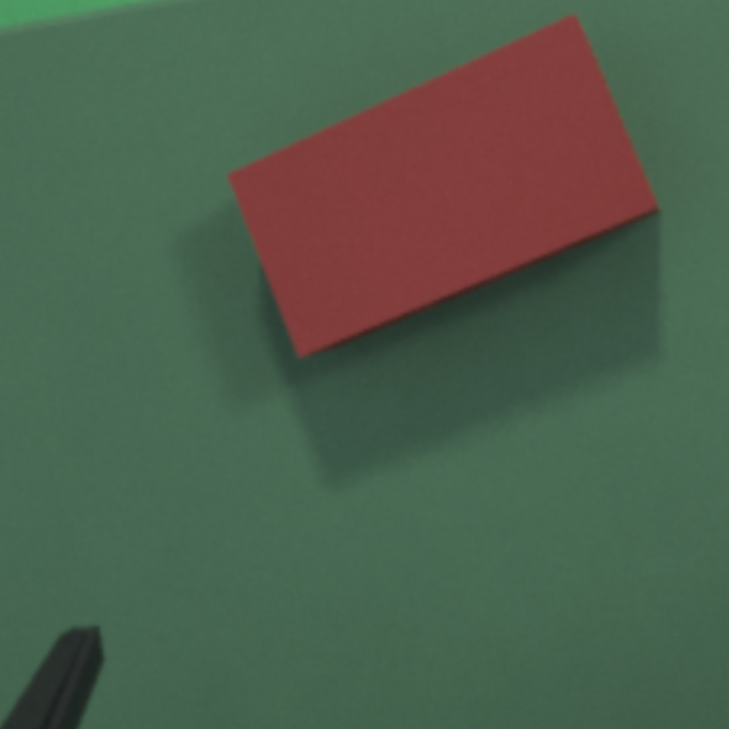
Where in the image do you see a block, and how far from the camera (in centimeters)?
(443, 188), 17.3 centimeters

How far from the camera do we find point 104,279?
20.8cm

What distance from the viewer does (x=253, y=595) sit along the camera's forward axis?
0.204 metres

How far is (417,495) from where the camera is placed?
0.195 metres

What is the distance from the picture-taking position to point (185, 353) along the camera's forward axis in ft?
0.670
